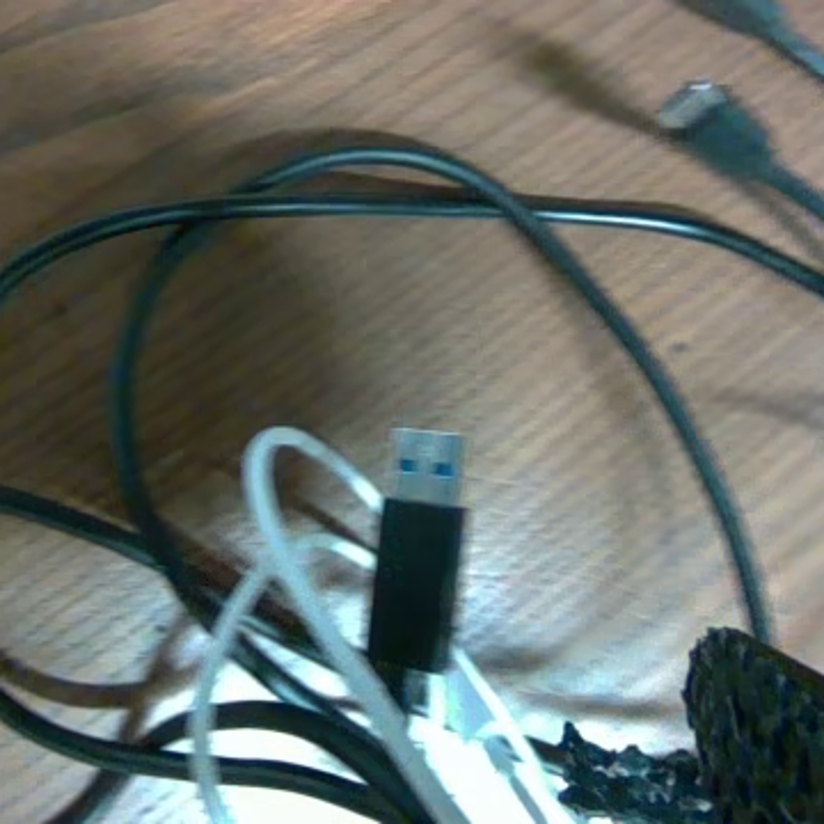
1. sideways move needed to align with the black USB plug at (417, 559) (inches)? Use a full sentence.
Compared with the fingertips, the black USB plug at (417, 559) sits off to the side by 0.6 inches right.
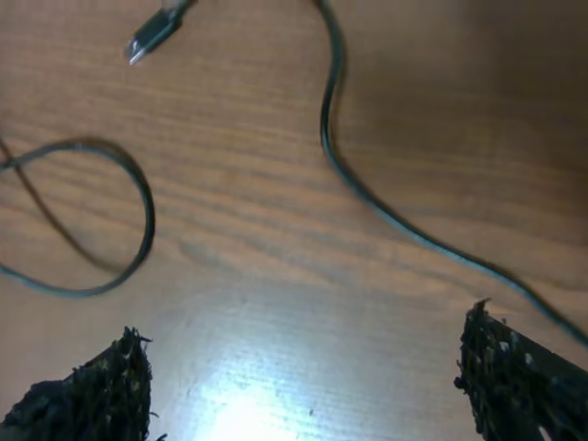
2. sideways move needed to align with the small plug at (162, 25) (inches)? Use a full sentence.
Compared with the fingertips, the small plug at (162, 25) sits off to the side by 3.5 inches left.
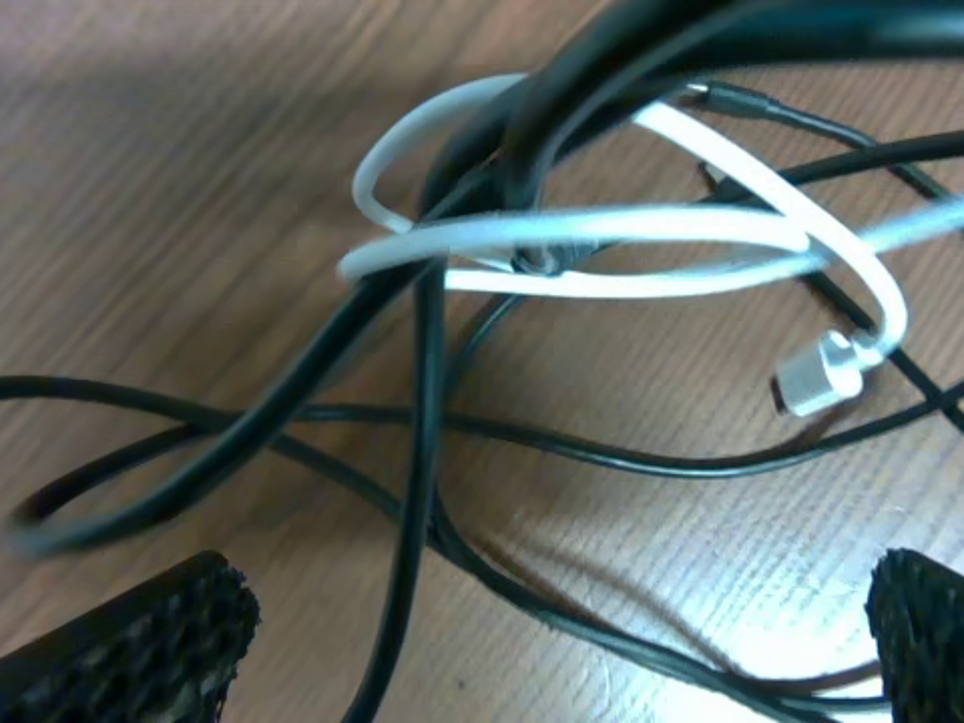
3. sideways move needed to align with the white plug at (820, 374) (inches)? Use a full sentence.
Compared with the fingertips, the white plug at (820, 374) sits off to the side by 3.0 inches right.
